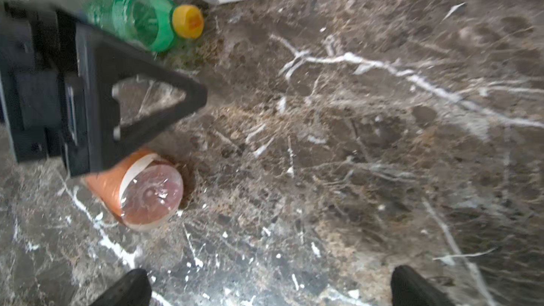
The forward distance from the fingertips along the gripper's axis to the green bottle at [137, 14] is 22.8 cm.
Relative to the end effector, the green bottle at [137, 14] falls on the left.
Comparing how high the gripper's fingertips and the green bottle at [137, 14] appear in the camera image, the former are lower.
